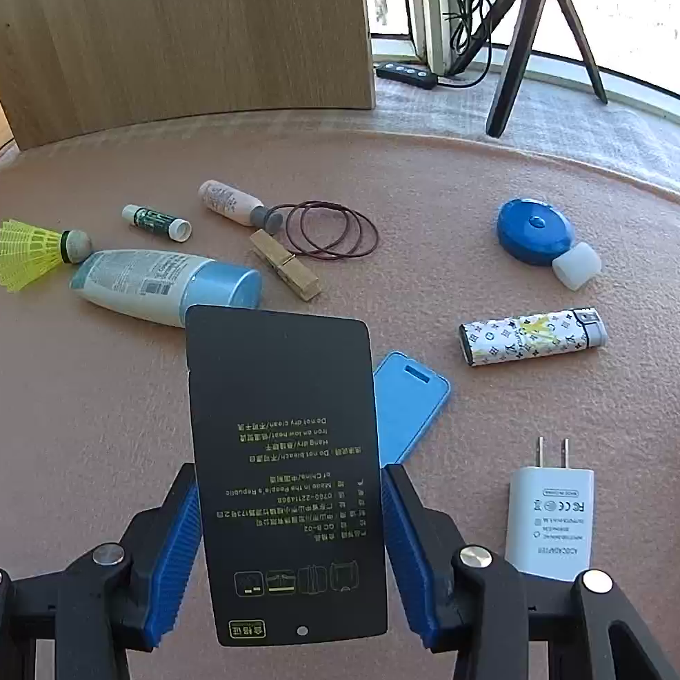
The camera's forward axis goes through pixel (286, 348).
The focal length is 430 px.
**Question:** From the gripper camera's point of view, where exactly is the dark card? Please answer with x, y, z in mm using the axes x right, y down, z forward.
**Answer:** (-2, 11, 110)

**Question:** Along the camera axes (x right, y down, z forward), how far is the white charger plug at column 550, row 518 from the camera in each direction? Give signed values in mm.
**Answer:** (100, 59, 134)

